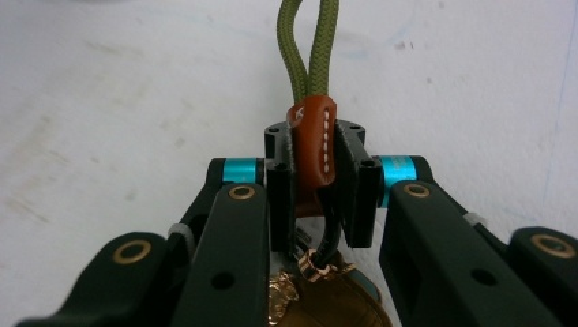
For this photo, is the spot at pixel x=430, y=202 or the spot at pixel x=505, y=160 closer to the camera?
The spot at pixel x=430, y=202.

From this vantage point, how far off is the brown leather sleeve at x=314, y=141? Answer in cm.
Roughly 9.7 centimeters.

The spot at pixel x=49, y=164 is it farther from camera than the spot at pixel x=556, y=85?
Yes.

Compute the depth of the spot at pixel x=316, y=161 in camera coordinates. Answer in cm.
Roughly 9.6 centimeters.

Give me the range from the camera to the spot at pixel x=466, y=164. Answer in cm.
Roughly 11.6 centimeters.

